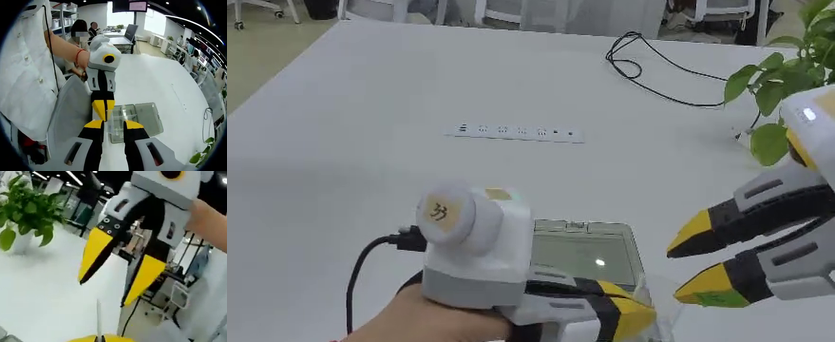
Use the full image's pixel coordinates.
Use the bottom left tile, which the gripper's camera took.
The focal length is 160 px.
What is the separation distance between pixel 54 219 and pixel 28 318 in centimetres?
42.5

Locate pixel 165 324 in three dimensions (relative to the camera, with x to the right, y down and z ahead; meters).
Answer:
(0.117, 0.147, 0.313)

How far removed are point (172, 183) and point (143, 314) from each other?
2523 mm

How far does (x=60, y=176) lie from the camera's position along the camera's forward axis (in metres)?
5.141

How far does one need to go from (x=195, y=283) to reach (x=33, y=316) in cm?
271.9

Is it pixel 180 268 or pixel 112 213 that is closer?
pixel 112 213

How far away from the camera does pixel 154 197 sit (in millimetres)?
173

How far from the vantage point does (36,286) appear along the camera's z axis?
1.479ft

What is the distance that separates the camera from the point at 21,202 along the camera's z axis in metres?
0.518

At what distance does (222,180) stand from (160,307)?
286.8 centimetres

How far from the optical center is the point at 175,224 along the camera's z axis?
15.8 cm

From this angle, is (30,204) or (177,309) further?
(177,309)

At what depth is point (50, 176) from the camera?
5134mm

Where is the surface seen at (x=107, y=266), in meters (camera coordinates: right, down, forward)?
(-0.043, 0.067, 1.130)

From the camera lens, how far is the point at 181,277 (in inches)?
112.57

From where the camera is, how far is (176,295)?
2.337 metres

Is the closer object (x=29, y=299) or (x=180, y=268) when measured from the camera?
(x=29, y=299)

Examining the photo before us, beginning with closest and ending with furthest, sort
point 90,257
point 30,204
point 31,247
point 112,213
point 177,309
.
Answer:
point 90,257
point 112,213
point 30,204
point 31,247
point 177,309

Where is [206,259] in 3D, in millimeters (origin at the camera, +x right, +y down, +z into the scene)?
(1693, 28, 2540)

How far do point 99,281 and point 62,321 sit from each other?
403 millimetres

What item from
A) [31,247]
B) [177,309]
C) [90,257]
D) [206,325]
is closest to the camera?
[90,257]

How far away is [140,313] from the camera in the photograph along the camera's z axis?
2.430 metres

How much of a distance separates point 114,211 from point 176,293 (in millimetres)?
2496
